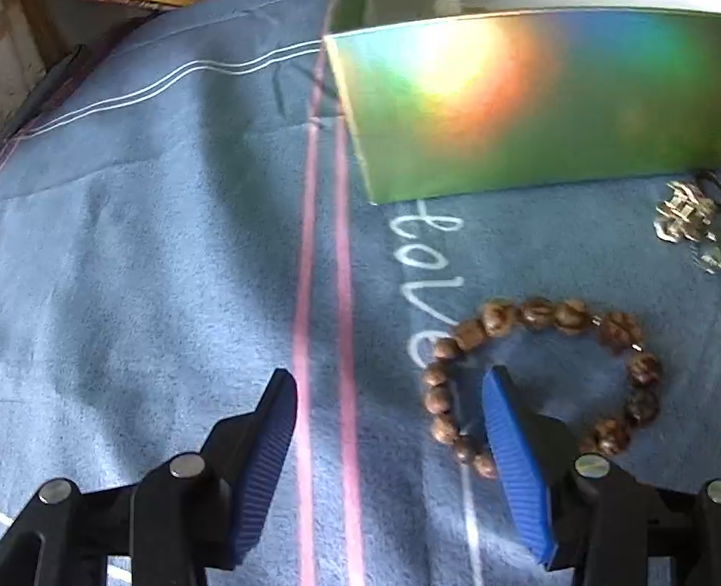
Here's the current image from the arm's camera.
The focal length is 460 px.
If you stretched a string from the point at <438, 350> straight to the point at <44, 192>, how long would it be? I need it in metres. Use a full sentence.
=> The vector from the point at <438, 350> to the point at <44, 192> has a length of 0.290 m.
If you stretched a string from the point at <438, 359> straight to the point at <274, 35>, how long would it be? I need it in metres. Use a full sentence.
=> The vector from the point at <438, 359> to the point at <274, 35> has a length of 0.290 m.
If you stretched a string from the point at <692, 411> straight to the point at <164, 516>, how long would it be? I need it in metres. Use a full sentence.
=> The vector from the point at <692, 411> to the point at <164, 516> has a length of 0.135 m.
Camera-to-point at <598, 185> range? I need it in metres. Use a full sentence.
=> The camera sees the point at <598, 185> at a depth of 0.161 m.
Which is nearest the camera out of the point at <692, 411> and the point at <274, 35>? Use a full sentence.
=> In the comparison between the point at <692, 411> and the point at <274, 35>, the closer to the camera is the point at <692, 411>.
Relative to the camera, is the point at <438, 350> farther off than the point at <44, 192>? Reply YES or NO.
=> NO
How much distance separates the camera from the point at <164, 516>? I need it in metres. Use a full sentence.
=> From where the picture was taken, the point at <164, 516> is about 0.065 m away.
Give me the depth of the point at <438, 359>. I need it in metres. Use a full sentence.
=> The range from the camera to the point at <438, 359> is 0.137 m.
